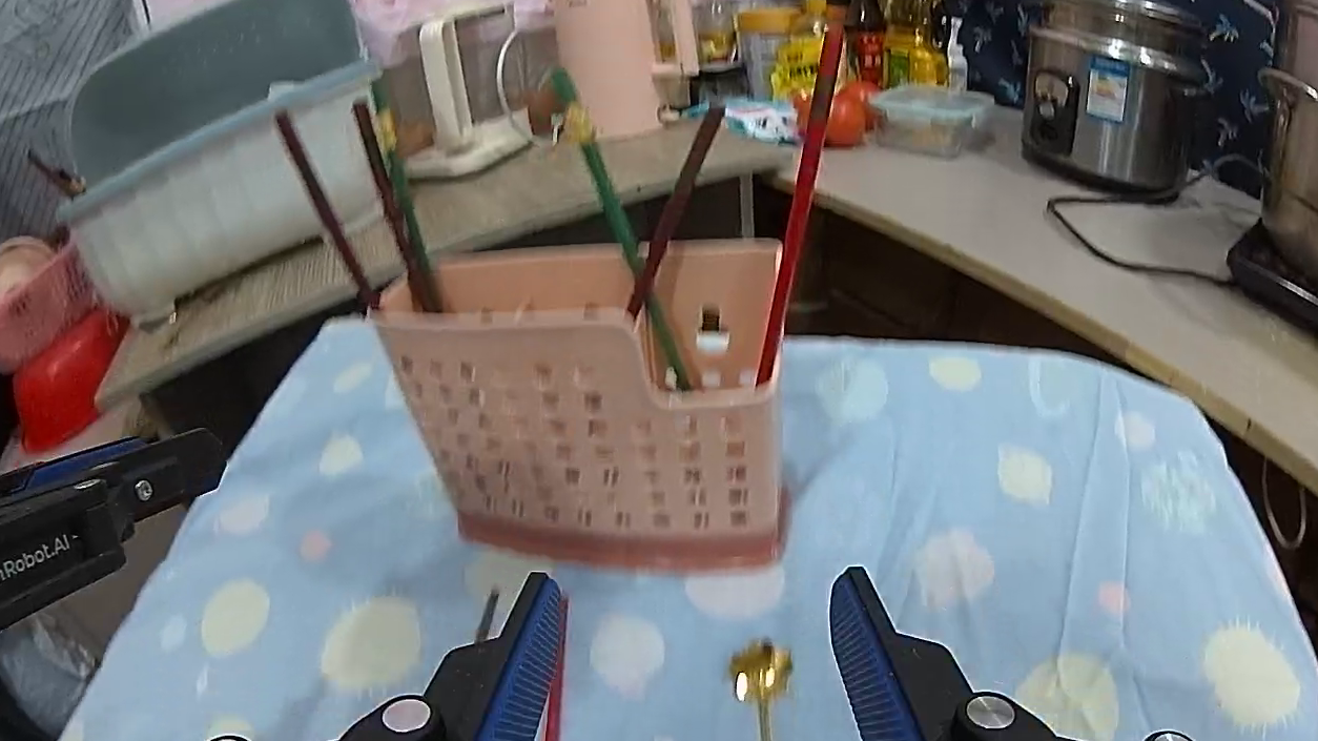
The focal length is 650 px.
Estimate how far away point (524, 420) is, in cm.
29.2
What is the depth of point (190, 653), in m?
0.288
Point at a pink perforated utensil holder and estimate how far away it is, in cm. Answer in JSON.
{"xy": [560, 445], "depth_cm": 29.0}
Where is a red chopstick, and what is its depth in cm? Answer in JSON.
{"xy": [835, 32], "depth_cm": 21.9}
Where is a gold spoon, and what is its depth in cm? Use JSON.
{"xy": [758, 673], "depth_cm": 27.2}
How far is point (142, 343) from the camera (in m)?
0.505
